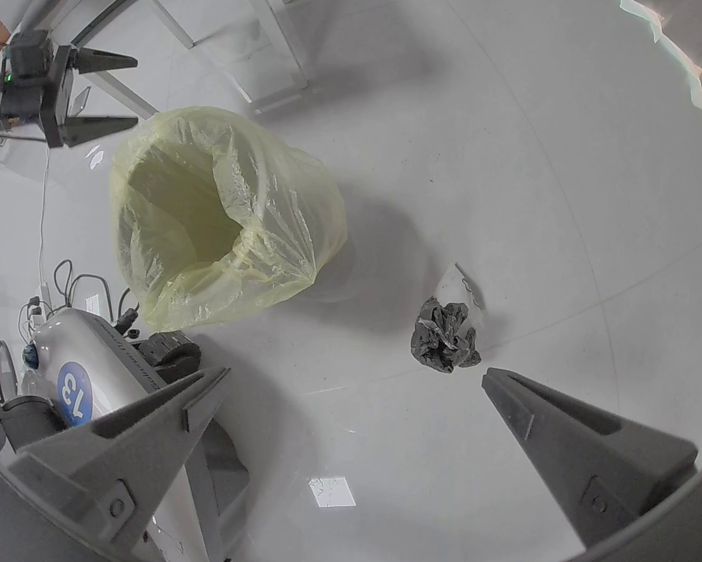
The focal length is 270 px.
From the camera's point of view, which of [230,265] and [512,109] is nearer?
[230,265]

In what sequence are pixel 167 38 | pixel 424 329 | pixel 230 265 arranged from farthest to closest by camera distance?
pixel 167 38
pixel 424 329
pixel 230 265

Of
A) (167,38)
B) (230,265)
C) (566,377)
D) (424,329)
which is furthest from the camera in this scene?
(167,38)

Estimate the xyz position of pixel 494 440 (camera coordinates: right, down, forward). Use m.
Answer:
(0.241, 0.281, 0.410)

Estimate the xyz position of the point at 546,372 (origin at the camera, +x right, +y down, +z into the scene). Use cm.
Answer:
(32.5, 16.4, 39.5)

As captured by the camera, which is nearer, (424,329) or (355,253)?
(424,329)

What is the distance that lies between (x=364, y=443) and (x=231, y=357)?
11.41 inches

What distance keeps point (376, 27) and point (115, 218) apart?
649 mm

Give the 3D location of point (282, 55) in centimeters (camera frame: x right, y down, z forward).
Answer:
(-13.1, -41.4, 39.4)

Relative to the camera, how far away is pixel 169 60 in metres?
0.592

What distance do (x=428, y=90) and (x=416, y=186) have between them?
209 millimetres

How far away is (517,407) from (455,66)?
61.2 centimetres

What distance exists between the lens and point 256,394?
492 millimetres

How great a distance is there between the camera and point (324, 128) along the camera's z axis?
0.479 m

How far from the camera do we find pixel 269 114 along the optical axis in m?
0.505

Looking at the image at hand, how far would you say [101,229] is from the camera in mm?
599

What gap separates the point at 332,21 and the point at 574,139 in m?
0.616

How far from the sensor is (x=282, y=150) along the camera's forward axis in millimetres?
261

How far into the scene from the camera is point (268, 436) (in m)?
0.486

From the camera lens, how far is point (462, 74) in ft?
1.399

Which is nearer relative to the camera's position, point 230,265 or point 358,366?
point 230,265

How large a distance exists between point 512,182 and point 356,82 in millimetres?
367

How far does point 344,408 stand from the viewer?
46.0 cm
